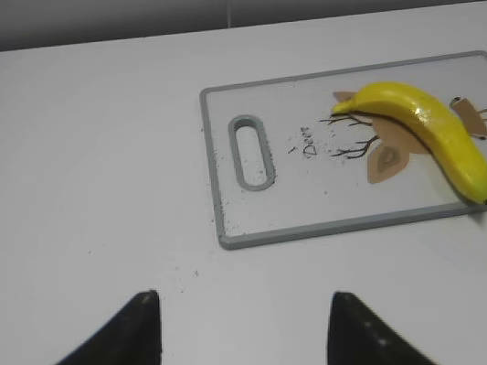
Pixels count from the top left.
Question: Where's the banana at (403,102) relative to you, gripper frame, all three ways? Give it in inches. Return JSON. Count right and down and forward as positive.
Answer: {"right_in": 7, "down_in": 0, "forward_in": 15}

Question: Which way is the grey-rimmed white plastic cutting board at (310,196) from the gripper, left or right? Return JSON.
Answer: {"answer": "right"}

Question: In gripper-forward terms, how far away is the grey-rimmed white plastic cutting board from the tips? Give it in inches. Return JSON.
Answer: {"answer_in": 13}

